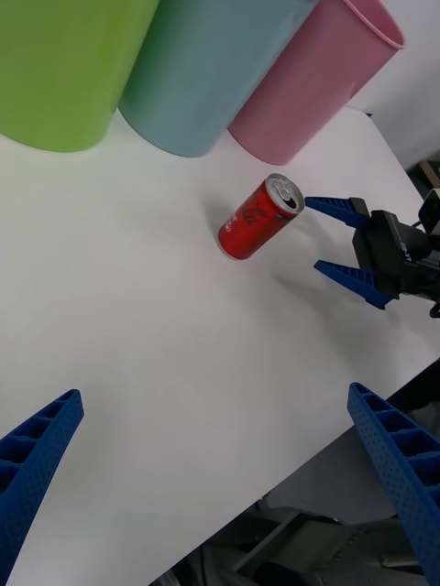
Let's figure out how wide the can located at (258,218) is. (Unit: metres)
0.050 metres.

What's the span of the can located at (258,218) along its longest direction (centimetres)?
11.2 centimetres.

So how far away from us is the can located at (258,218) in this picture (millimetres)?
387 millimetres.

